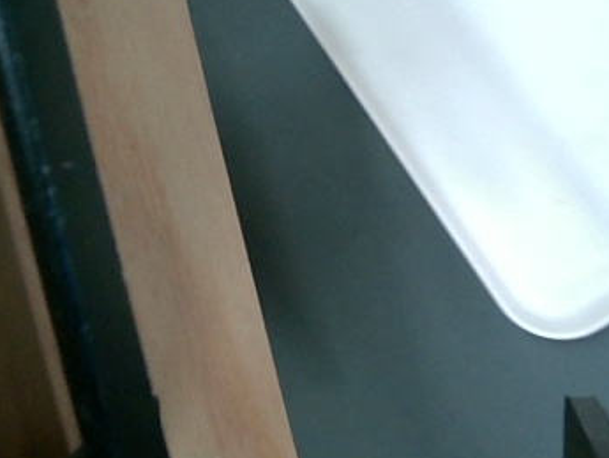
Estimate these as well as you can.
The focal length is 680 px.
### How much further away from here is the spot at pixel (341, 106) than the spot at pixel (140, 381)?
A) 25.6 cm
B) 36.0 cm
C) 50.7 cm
A)

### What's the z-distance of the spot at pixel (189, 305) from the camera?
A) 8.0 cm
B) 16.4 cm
B)

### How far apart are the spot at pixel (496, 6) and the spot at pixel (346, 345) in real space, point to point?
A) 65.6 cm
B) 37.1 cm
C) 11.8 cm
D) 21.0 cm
D)

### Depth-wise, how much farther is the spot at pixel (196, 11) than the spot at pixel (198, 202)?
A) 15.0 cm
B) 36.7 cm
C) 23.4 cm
C)

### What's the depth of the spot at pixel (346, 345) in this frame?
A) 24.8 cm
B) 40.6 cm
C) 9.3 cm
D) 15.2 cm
B)

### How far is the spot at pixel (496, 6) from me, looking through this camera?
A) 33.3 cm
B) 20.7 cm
A)

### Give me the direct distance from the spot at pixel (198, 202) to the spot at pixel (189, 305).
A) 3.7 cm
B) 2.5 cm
B)

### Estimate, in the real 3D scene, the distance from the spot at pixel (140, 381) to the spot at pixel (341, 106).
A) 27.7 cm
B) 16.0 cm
A)

